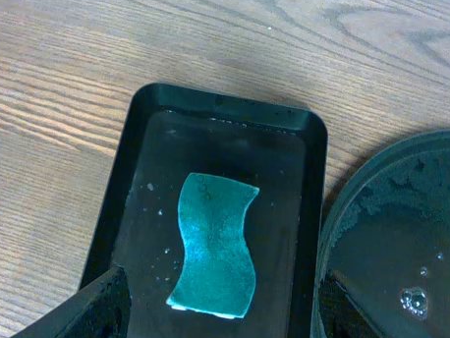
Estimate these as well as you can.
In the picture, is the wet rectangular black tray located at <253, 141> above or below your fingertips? above
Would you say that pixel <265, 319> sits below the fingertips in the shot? yes
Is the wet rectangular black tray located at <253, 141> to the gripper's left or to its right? right
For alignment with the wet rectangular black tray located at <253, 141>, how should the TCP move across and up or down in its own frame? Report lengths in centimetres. 2.9 right, 4.6 down
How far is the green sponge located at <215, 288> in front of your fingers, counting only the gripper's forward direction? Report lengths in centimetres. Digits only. 12.0
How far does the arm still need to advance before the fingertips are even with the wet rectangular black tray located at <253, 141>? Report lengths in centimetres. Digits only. 24.2
